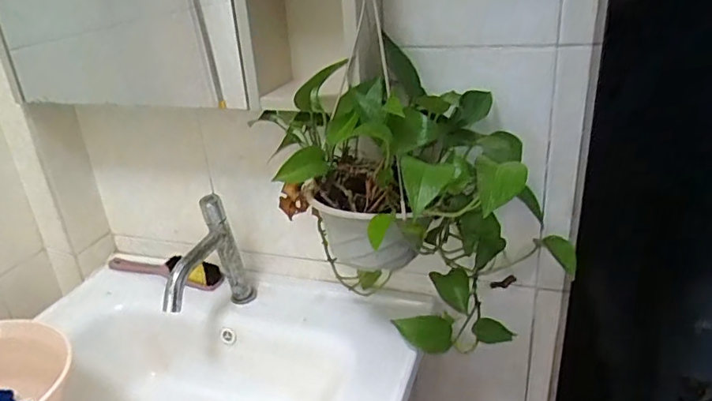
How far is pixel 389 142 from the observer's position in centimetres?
53.4

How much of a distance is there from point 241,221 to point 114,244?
11.15 inches

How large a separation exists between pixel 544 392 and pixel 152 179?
2.331 ft

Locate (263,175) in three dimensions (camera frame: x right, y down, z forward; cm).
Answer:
(-15.0, -4.0, 86.6)

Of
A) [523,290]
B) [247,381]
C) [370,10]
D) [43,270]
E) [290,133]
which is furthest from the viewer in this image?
[43,270]

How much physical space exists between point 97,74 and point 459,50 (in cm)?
79.9

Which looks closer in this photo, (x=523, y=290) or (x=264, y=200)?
(x=523, y=290)

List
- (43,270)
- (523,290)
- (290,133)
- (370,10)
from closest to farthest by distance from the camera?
(370,10), (290,133), (523,290), (43,270)

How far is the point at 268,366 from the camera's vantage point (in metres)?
0.826

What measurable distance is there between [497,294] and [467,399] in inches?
8.87

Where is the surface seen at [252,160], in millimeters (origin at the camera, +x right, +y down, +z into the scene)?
(-165, -64, 854)

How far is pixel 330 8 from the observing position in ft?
2.084

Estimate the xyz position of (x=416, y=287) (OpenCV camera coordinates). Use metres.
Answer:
(0.094, 0.136, 0.837)

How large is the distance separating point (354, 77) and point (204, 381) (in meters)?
0.539

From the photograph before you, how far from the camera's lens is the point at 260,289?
2.896ft

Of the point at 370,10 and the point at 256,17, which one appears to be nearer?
the point at 370,10

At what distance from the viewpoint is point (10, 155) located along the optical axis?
2.756 ft

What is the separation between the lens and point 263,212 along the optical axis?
0.875 metres

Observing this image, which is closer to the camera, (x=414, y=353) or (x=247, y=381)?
(x=414, y=353)

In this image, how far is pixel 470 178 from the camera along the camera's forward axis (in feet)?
1.728

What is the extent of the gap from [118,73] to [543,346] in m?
0.972

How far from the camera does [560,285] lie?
73.7 centimetres

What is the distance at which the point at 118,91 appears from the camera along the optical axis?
1.128 metres
